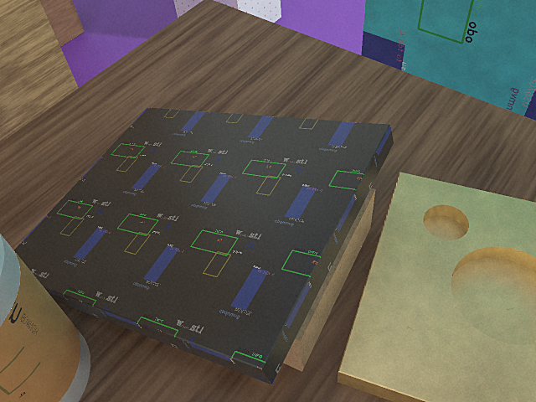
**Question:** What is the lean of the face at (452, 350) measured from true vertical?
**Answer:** Approx. 90 deg.

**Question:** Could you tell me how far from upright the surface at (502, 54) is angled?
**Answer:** Approx. 0 deg.

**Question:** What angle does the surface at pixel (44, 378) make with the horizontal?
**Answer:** Approx. 90 deg.

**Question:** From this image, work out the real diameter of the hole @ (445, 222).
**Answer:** Approx. 0.9 inches.

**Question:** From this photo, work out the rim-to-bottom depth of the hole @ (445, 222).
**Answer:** Approx. 0.4 inches.

